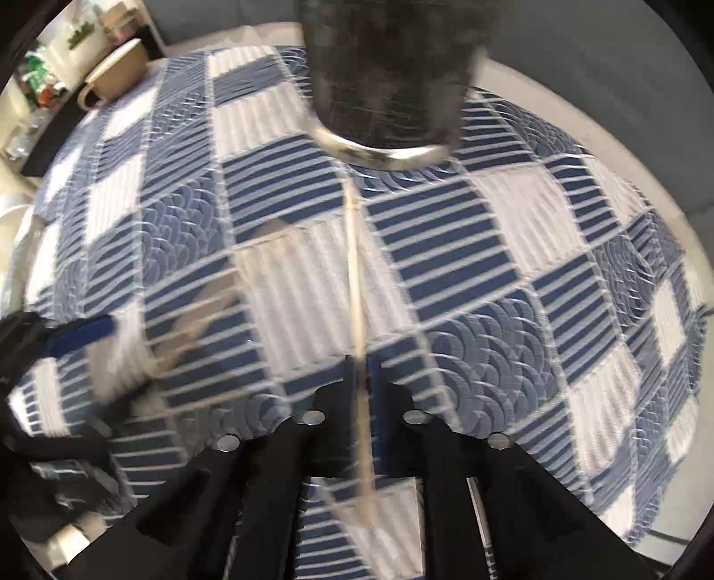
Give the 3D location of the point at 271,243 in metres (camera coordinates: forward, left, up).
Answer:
(0.142, 0.046, 0.029)

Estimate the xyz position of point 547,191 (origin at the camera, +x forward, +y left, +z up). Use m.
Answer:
(0.153, -0.140, 0.076)

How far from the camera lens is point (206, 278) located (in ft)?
0.452

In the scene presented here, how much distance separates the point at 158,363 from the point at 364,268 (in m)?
0.131

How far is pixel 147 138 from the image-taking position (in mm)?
170

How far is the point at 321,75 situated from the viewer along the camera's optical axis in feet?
0.362

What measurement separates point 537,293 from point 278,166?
17.7cm

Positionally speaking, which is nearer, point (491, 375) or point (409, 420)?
point (409, 420)

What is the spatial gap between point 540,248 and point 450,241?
6.4cm

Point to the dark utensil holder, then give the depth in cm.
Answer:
[388, 67], 9.2 cm

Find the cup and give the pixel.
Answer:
(121, 72)

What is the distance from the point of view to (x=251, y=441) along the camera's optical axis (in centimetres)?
6.9

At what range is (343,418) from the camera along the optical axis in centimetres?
8.2

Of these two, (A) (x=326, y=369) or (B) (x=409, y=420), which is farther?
(A) (x=326, y=369)

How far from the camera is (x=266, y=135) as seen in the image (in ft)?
0.533

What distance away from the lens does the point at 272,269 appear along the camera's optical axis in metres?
0.139

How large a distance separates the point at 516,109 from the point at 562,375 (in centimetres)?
22.4

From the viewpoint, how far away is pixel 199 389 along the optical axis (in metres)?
0.124

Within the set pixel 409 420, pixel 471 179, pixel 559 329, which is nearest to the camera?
pixel 409 420
